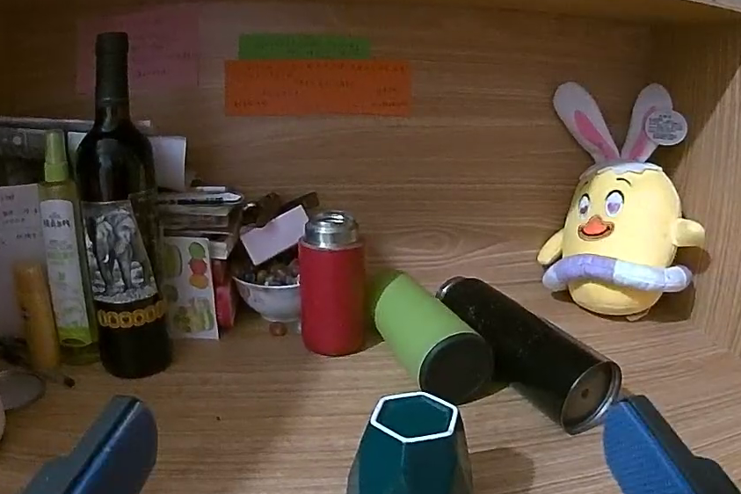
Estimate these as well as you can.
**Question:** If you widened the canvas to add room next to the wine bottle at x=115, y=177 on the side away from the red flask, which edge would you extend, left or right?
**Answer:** left

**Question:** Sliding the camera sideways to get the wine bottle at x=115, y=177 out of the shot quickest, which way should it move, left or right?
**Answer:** right

